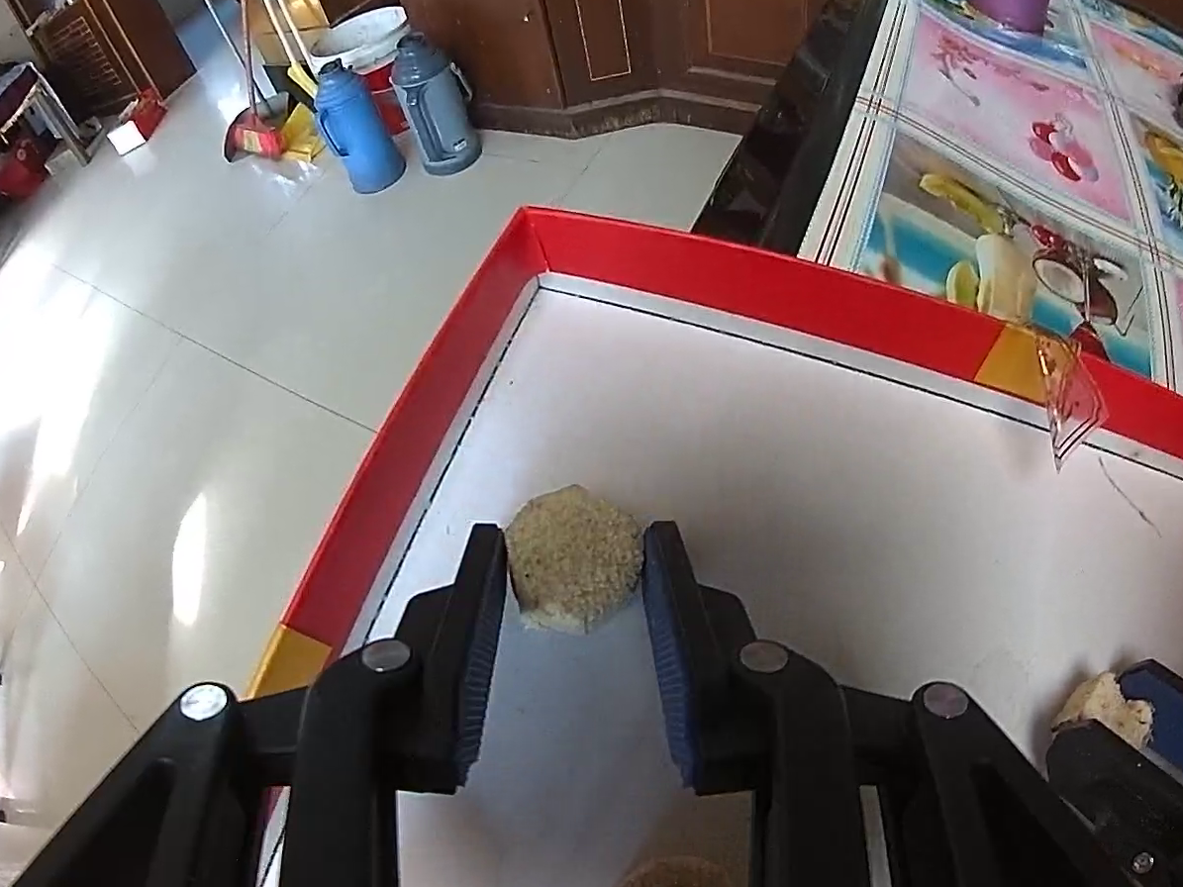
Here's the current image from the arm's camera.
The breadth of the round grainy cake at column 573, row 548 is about 27 mm.
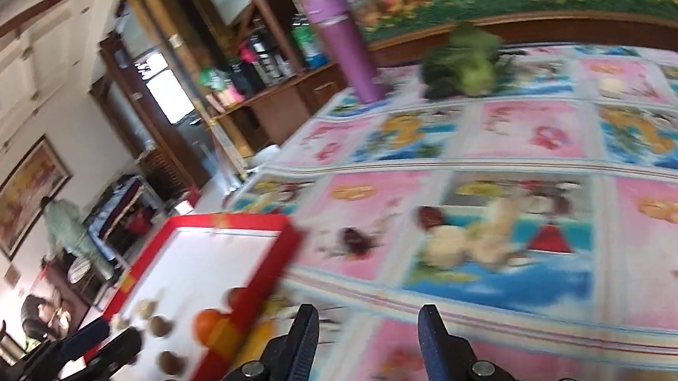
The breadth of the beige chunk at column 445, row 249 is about 28 mm.
